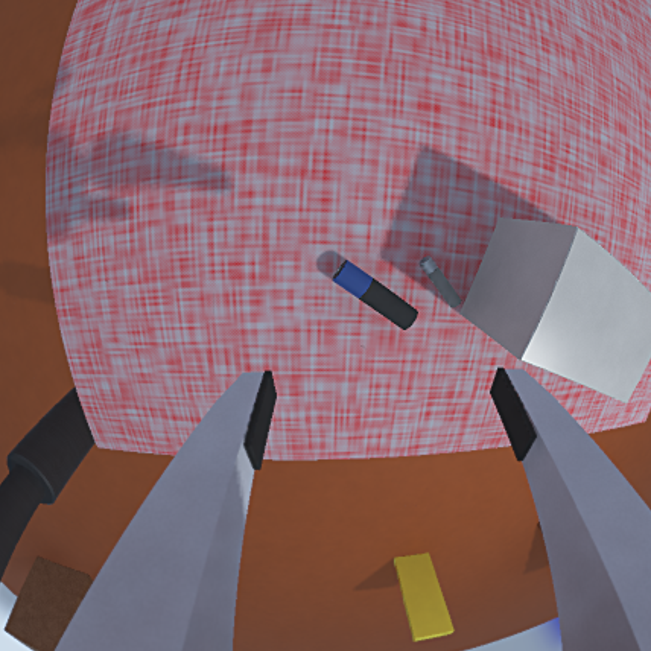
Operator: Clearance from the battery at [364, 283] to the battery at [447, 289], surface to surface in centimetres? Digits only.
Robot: 2.3
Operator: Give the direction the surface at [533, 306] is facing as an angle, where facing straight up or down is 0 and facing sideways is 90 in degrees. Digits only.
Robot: 90
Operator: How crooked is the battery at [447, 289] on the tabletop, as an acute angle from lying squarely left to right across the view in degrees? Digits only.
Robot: 48
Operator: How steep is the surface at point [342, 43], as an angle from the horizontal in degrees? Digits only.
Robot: 0
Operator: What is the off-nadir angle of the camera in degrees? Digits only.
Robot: 19
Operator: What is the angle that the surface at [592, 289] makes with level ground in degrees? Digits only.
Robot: 0
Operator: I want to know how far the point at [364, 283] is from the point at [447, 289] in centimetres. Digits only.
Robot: 6.5
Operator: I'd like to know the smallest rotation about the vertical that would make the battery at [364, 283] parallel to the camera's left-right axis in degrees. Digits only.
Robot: 34
